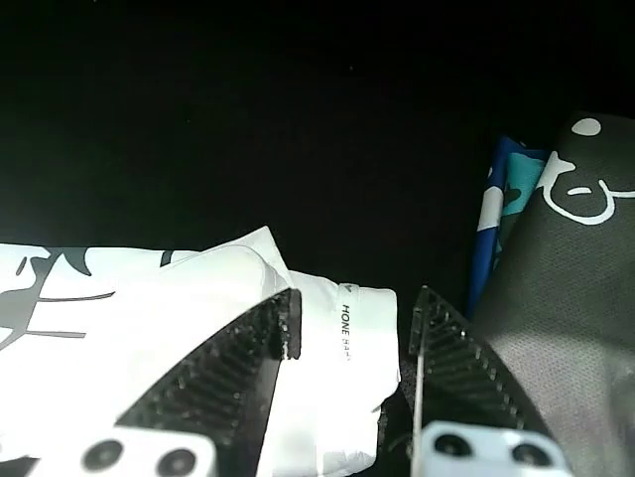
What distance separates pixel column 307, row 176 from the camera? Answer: 24.0 cm
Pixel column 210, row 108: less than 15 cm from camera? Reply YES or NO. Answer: NO
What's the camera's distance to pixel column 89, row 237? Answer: 24.2 cm
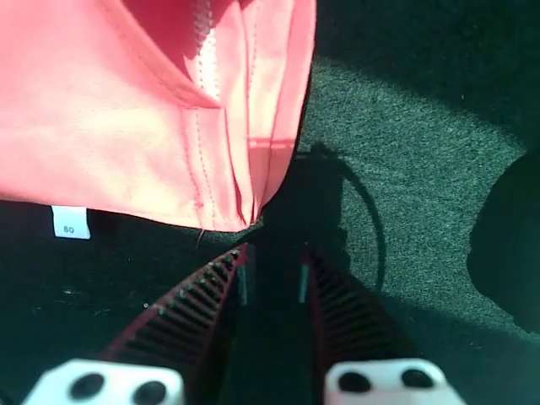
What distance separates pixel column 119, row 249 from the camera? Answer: 20.9 cm
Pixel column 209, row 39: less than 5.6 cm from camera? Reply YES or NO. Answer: NO
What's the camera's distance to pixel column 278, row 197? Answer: 18.4 cm
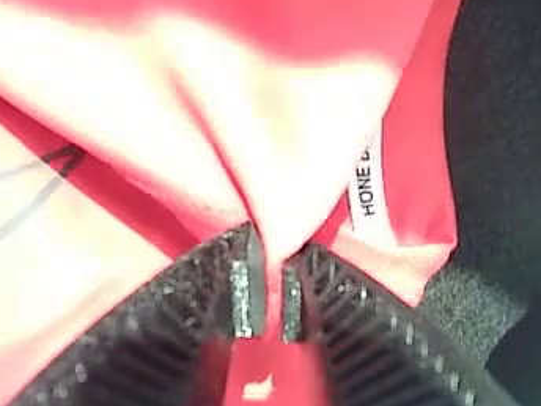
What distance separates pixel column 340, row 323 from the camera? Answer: 10.9 cm
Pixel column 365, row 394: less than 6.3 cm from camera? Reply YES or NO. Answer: NO
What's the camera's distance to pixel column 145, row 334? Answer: 10.5 cm
